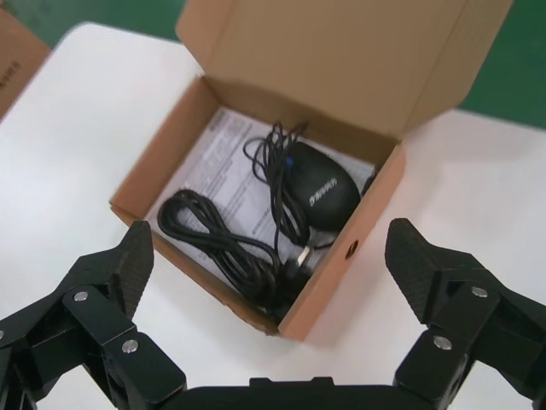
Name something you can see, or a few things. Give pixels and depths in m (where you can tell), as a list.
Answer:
- adapter (321, 193): 0.321 m
- cables (226, 243)
- box (166, 162): 0.417 m
- sheet (226, 153): 0.416 m

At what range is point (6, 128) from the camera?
0.60m

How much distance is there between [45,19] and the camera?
2.17 meters

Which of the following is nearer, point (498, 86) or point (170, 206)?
point (170, 206)

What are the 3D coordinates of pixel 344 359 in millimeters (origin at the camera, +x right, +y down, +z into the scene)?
(57, 125, 304)

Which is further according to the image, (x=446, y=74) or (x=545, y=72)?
(x=545, y=72)

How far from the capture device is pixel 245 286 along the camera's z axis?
326 millimetres

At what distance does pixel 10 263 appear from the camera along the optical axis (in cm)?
48.1

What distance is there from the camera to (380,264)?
320 mm

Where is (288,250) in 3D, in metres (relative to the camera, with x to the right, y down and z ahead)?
(0.014, 0.042, 0.348)

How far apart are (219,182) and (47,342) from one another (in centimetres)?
32.3

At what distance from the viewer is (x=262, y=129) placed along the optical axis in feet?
1.35

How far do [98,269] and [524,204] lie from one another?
1.020 feet

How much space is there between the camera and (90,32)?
0.61 meters

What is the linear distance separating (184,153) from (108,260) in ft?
1.09

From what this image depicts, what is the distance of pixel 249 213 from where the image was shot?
379mm

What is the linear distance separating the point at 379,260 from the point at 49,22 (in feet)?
8.47
